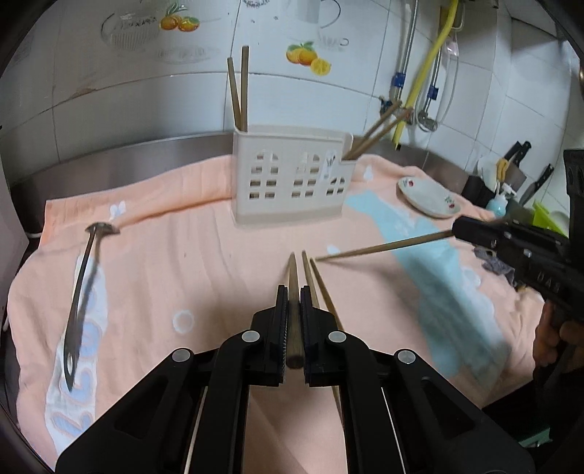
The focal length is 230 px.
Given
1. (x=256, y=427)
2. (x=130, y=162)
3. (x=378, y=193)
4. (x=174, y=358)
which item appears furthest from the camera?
(x=378, y=193)

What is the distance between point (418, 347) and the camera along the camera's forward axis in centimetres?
20.6

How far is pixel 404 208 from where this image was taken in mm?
480

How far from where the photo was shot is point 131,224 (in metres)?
0.280

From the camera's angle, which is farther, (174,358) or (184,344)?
(184,344)

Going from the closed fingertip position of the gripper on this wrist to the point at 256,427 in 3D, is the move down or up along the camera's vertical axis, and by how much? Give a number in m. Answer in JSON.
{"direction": "down", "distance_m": 0.119}

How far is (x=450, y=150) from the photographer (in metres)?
0.559

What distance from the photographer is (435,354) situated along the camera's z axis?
0.198 m

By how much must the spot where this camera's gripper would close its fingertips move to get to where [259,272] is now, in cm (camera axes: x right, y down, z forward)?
(-4.2, 1.0, 13.6)

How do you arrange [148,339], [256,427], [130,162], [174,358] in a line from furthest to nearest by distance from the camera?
1. [130,162]
2. [148,339]
3. [256,427]
4. [174,358]

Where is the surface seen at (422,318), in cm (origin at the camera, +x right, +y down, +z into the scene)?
(16.3, 10.6, 23.9)

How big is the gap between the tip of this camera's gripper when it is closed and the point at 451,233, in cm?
13.7

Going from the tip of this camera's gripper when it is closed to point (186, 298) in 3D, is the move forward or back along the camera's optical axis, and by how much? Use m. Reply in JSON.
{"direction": "forward", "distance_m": 0.086}

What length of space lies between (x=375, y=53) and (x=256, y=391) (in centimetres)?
61.9

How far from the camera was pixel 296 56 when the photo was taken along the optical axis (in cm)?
31.4

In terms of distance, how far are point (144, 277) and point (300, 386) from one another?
8.28 inches

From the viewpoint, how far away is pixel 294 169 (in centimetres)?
29.7

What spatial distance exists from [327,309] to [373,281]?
0.085 m

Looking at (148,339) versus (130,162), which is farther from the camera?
(130,162)

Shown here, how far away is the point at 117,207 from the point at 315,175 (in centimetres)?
33.3

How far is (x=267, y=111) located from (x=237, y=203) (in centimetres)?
19.4

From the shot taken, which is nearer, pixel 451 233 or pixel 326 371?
pixel 326 371

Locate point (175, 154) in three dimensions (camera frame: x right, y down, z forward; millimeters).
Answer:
(-194, -133, 312)

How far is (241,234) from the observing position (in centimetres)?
31.7

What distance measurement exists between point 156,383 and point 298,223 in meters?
0.320

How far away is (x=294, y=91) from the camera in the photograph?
36.1 centimetres

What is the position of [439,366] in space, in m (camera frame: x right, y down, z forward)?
(0.166, 0.150, 0.184)
